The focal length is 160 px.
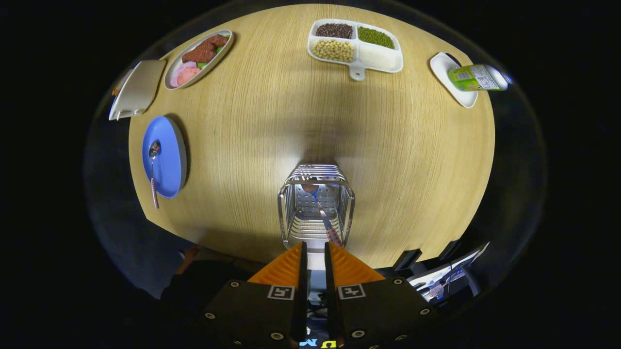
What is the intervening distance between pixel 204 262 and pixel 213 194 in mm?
224

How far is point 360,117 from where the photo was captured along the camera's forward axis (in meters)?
0.20

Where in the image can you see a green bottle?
(478,77)

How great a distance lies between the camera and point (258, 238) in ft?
1.00

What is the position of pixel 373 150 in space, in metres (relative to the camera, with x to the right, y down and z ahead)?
(0.086, -0.052, 0.217)

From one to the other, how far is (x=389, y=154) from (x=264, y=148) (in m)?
0.19

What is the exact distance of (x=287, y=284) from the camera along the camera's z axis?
2.92 inches

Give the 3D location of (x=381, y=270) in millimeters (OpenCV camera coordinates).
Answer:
(174, 271, 329)

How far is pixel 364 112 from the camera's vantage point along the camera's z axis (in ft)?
0.65

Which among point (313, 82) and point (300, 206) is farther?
point (300, 206)

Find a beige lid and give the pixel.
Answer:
(138, 89)

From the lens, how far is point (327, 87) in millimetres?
189

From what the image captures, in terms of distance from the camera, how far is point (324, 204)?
0.25 metres

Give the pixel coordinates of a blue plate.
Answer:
(169, 160)

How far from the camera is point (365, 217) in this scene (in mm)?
263

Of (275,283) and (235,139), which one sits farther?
(235,139)

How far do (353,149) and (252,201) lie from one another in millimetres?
200

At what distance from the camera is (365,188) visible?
0.24m

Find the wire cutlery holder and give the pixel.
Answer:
(316, 208)

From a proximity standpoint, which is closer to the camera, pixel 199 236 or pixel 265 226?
pixel 265 226

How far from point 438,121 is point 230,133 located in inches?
13.65

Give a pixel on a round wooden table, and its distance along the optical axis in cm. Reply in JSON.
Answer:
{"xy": [271, 126], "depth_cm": 21.8}
